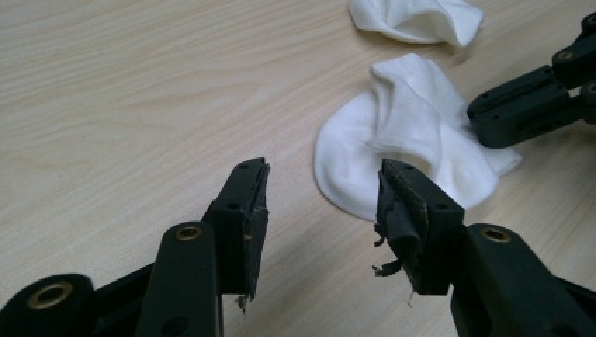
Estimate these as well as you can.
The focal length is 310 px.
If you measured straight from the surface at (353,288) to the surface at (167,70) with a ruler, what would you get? ~6.1 inches.
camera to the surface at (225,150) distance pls ~6.0 inches.
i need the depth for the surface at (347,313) ~4.7 inches.
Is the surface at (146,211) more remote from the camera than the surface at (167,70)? No.
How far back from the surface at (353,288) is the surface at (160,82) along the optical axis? ~1.9 inches.
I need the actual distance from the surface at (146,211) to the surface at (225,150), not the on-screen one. ~1.8 inches.
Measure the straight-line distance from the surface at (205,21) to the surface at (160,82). ~2.5 inches.
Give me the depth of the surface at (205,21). ~8.1 inches.
